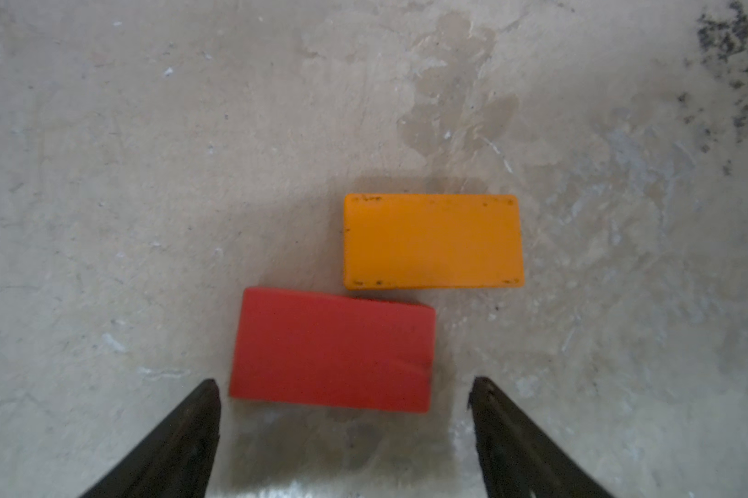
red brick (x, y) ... <332, 350>
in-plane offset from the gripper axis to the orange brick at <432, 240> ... right: 3 cm / up: 4 cm
